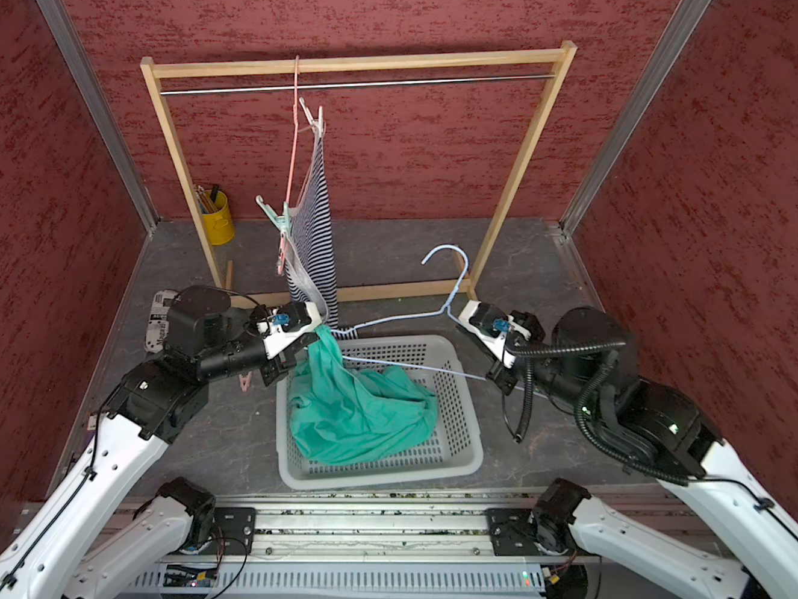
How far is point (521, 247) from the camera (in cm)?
118.2
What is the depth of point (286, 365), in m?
0.576
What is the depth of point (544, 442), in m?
0.860
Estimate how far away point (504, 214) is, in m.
0.869
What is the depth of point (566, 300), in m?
1.080
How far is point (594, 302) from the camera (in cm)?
113.4
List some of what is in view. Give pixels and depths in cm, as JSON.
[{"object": "pink wire hanger", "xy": [280, 266], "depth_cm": 59.2}, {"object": "mint clothespin lower striped", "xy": [283, 222], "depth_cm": 60.7}, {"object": "yellow pencil cup", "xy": [220, 231], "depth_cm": 112.3}]
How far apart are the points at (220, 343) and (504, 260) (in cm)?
86.1
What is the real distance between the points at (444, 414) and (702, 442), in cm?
47.8
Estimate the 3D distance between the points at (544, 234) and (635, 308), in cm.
30.1
